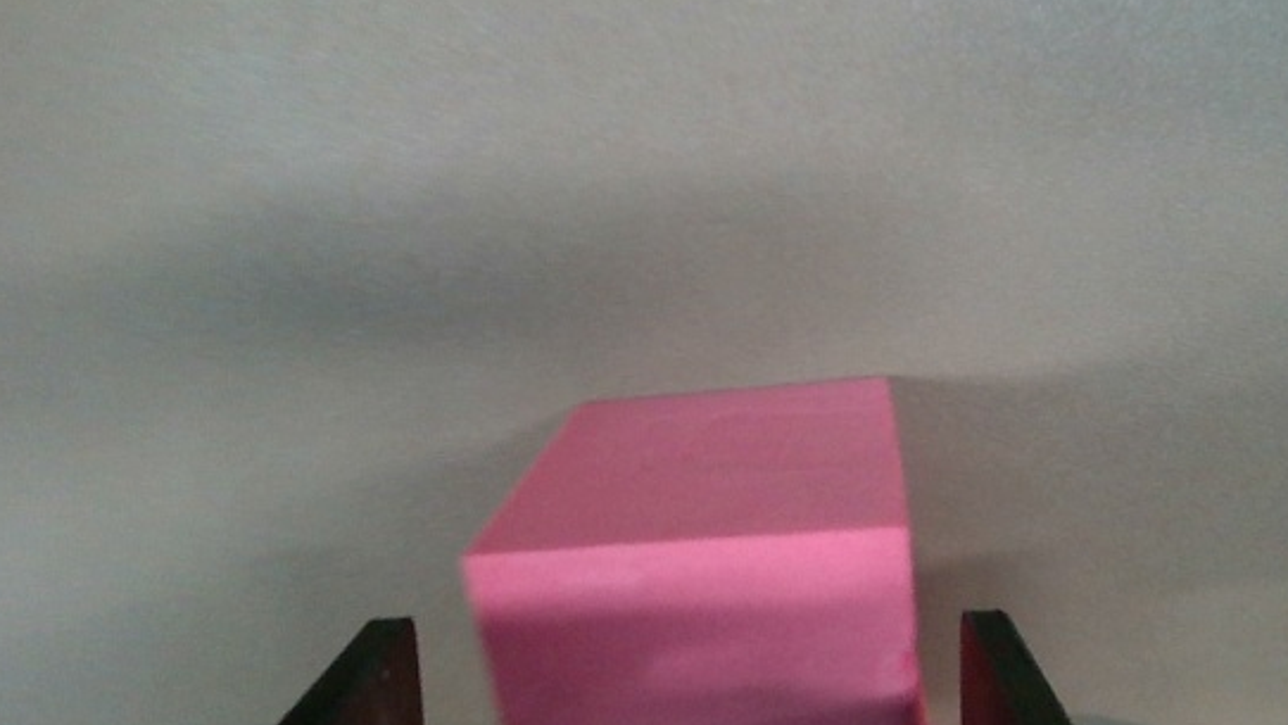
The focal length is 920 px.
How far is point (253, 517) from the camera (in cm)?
19.4
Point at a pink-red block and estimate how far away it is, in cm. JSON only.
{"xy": [702, 638], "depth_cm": 12.1}
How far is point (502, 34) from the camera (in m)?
0.166
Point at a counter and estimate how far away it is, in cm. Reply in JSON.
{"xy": [749, 77], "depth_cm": 16.4}
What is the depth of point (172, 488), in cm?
19.4
